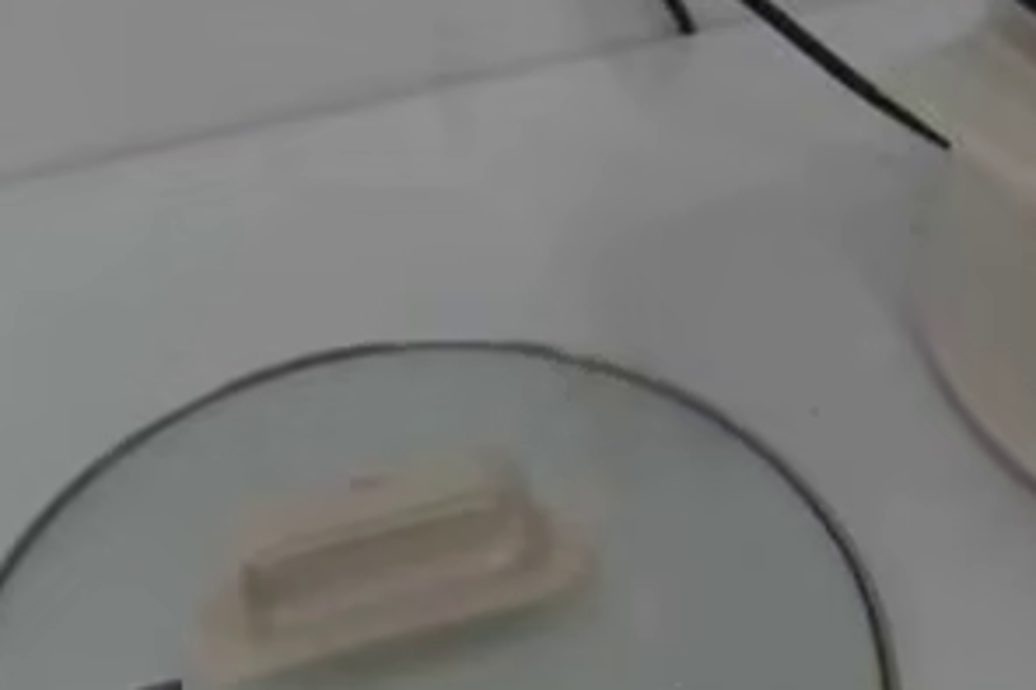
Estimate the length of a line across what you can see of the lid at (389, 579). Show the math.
Physical span ≈ 27.2 cm
Edges: (5, 579), (866, 579)
Span in pixels = 866 − 5 = 861 px
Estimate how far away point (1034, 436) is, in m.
0.34
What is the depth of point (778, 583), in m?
0.34
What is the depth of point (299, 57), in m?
0.59
